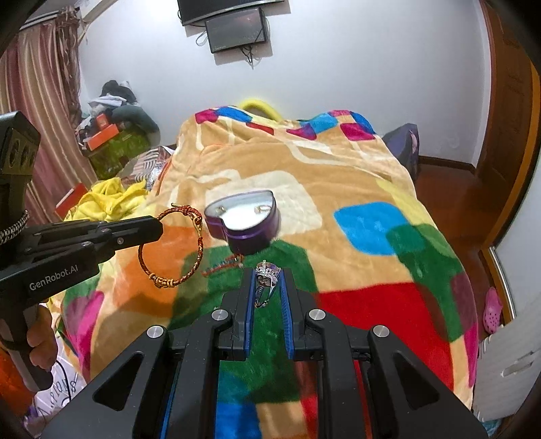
Estimate the real-world distance between the point at (x=391, y=256) and the point at (x=333, y=252). I need it in inches.
About 2.7 in apart.
What depth does the camera see the point at (x=333, y=252) at in inches?
Its depth is about 8.7 in.
Say the depth of the point at (x=301, y=284). I need it in inches.
Depth: 7.7 in.
depth from camera for the point at (x=119, y=176)
I need it in inches.
It's about 41.8 in away.
Which would the camera see as farther away: the point at (x=391, y=256) or the point at (x=233, y=50)?
The farther one is the point at (x=233, y=50).
Work out how far the point at (x=176, y=62) is from the camera's viewpoint. I need it in inches.
Estimated at 45.3 in.
The point at (x=212, y=283): less than 18 in from camera? True or false?
true
Compute the norm of the vector from the point at (x=212, y=283) to the point at (x=176, y=62). I need it in inches.
Just about 67.9 in.
